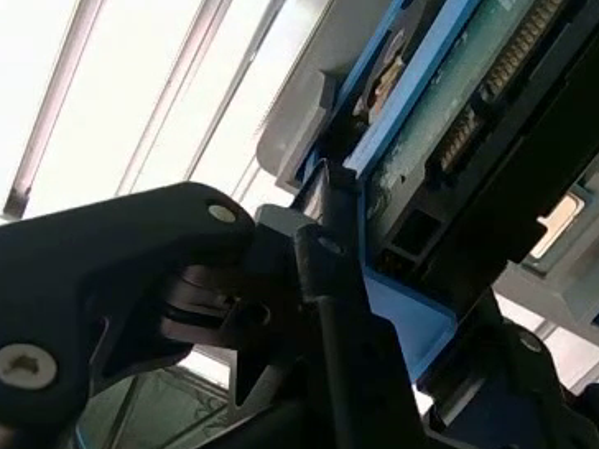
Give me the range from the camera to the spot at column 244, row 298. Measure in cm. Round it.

11

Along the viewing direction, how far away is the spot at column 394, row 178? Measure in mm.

135

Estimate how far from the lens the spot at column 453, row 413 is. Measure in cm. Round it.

12

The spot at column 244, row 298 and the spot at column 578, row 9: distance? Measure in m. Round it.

0.07

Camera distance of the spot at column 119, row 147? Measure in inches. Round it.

11

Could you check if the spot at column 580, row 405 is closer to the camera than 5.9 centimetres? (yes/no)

no

